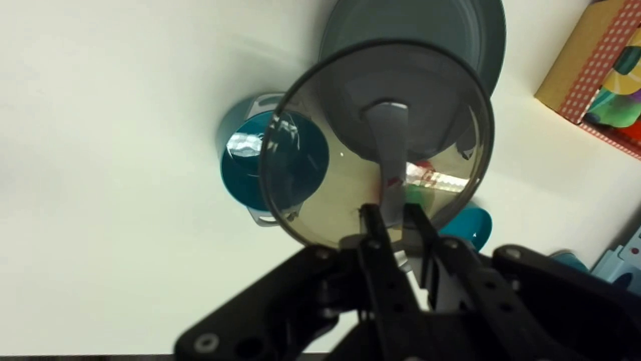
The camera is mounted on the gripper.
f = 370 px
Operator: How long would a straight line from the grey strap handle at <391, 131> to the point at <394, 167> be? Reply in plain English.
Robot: The real-world distance between the grey strap handle at <391, 131> and the point at <394, 167> is approximately 18 mm.
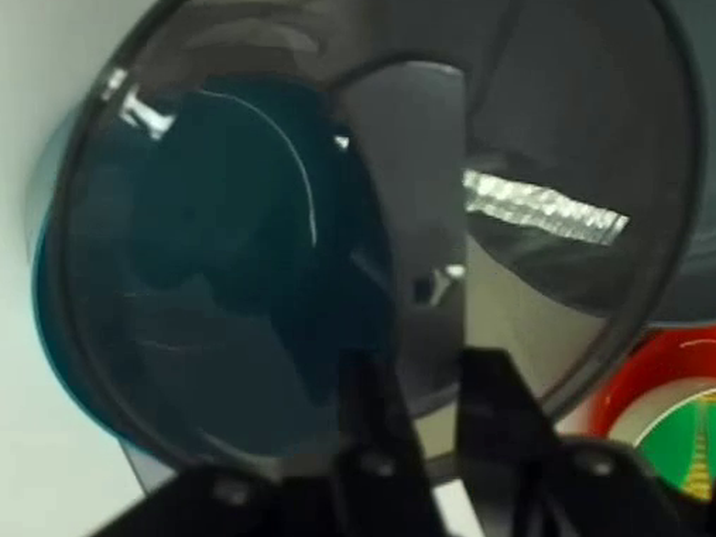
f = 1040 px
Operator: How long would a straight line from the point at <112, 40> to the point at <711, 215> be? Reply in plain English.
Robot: The real-world distance between the point at <112, 40> and the point at <711, 215> is approximately 234 mm.
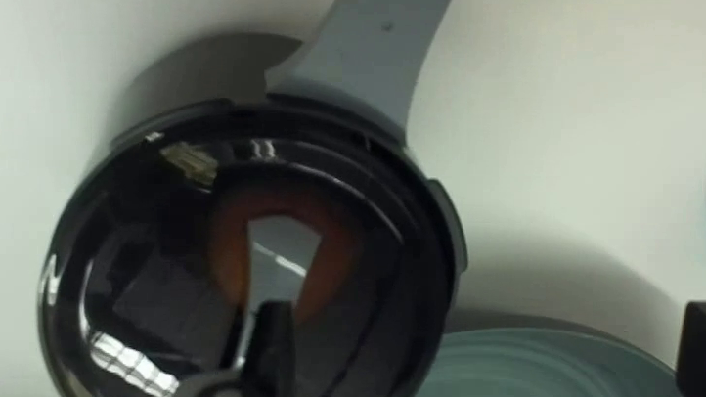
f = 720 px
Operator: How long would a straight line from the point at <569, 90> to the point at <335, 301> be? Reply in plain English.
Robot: The real-world distance between the point at <569, 90> and the point at <335, 301> is approximately 137 mm.
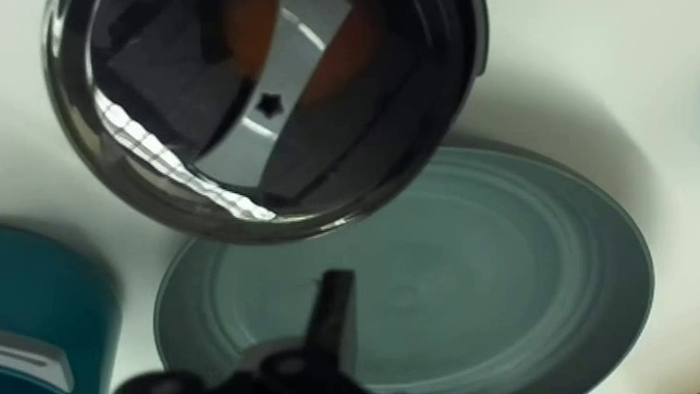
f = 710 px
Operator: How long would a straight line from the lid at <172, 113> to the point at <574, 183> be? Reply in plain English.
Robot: The real-world distance between the lid at <172, 113> and the point at <574, 183> is approximately 180 mm.
